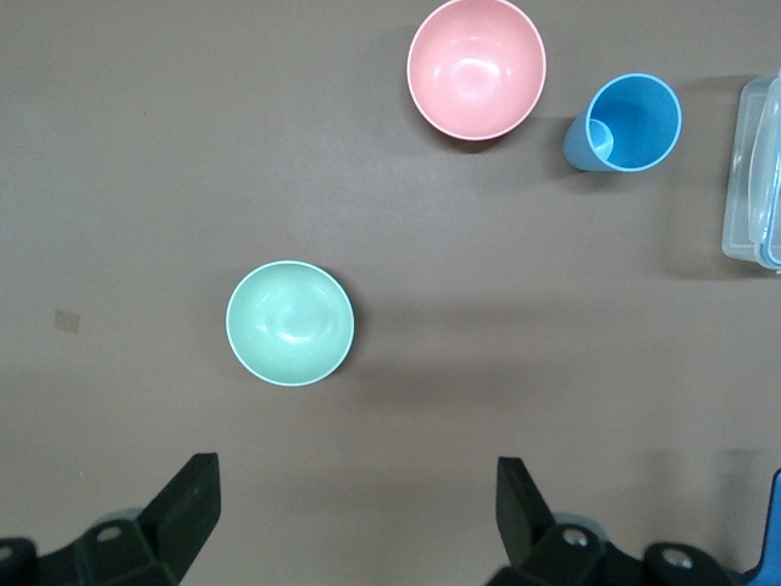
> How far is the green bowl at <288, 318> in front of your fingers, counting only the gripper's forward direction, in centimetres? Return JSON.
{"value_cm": 38.2}
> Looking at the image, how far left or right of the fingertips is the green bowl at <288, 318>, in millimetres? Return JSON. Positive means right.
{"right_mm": -106}
